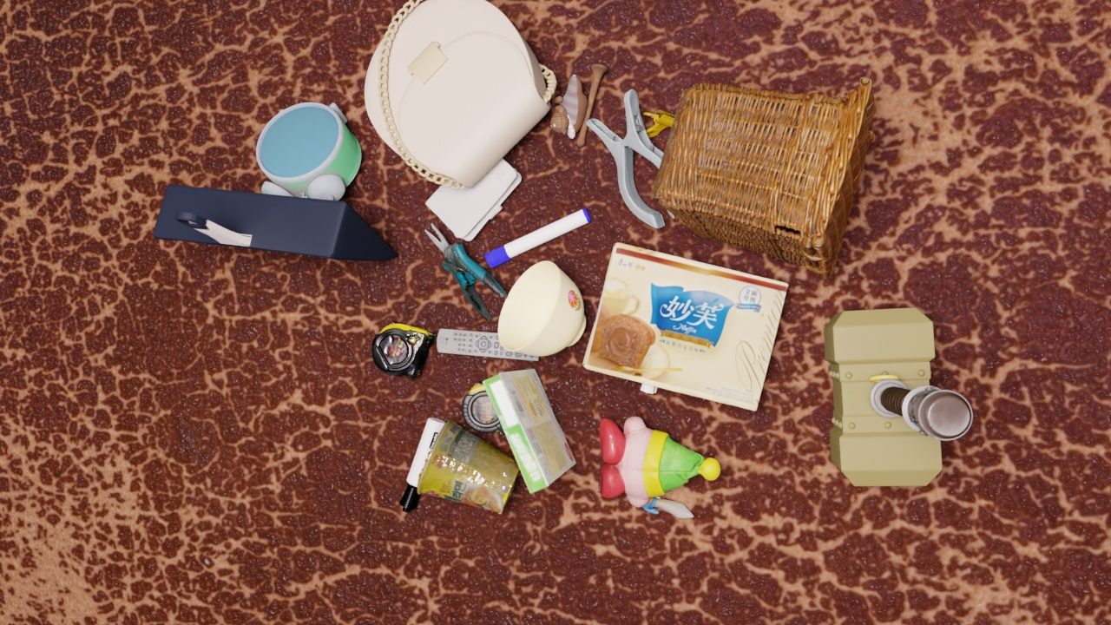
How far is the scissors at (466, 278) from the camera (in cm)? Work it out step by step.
Edge pixels: (431, 223), (501, 298)
Real size across the line of sight ≈ 13.1 cm
Size in the image = √((501 − 431)² + (298 − 223)²) = 103 px
Focal length ≈ 800 px
Distance from the camera = focal length × real size ÷ size in the image = 800 × 13.1 ÷ 103 = 101.7 cm
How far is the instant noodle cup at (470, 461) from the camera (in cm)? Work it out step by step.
Edge pixels: (429, 453), (507, 500)
Real size across the line of sight ≈ 11.3 cm
Size in the image = √((507 − 429)² + (500 − 453)²) = 91 px
Distance from the camera = focal length × real size ÷ size in the image = 800 × 11.3 ÷ 91 = 99.3 cm
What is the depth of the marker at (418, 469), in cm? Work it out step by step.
Edge pixels: (437, 418), (404, 511)
Real size across the line of sight ≈ 12.9 cm
Size in the image = √((437 − 404)² + (511 − 418)²) = 99 px
Distance from the camera = focal length × real size ÷ size in the image = 800 × 12.9 ÷ 99 = 104.2 cm
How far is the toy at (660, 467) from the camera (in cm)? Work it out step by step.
Edge pixels: (600, 469), (721, 468)
Real size across the line of sight ≈ 14.1 cm
Size in the image = √((721 − 600)² + (469 − 468)²) = 121 px
Distance from the camera = focal length × real size ÷ size in the image = 800 × 14.1 ÷ 121 = 93.2 cm
